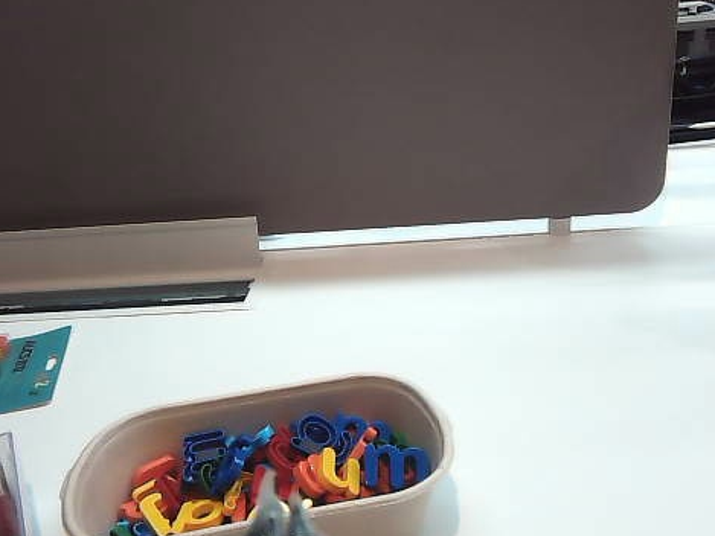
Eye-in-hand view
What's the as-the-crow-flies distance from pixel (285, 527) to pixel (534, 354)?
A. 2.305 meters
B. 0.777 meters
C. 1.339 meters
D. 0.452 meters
D. 0.452 meters
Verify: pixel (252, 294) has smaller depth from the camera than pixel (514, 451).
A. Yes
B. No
B. No
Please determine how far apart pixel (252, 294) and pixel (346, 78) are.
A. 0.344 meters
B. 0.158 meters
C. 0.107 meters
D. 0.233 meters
D. 0.233 meters
